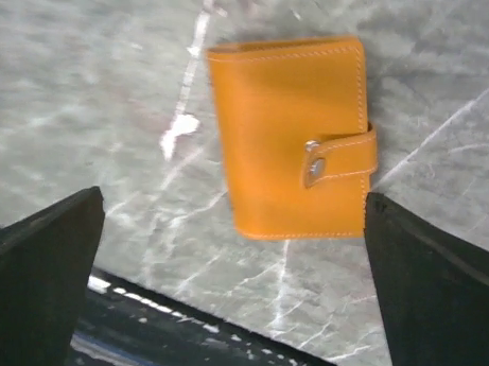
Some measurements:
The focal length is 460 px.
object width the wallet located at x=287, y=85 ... 75mm
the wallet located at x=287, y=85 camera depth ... 213mm
